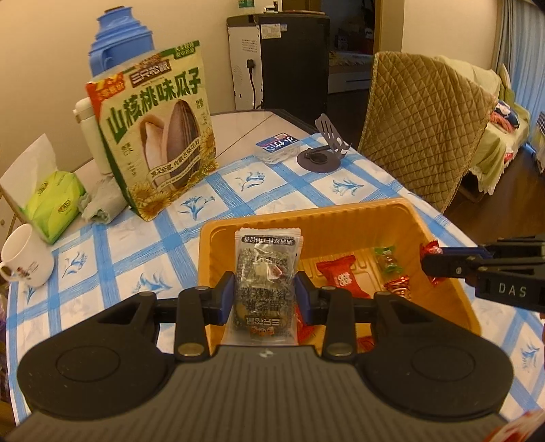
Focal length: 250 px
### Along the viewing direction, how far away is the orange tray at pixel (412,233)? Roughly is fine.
I'd estimate 284 mm.

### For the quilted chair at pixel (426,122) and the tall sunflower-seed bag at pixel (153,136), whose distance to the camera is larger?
The quilted chair is the more distant one.

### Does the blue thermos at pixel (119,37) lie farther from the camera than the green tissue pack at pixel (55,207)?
no

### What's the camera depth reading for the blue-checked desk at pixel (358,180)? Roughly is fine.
The blue-checked desk at pixel (358,180) sits about 440 mm away.

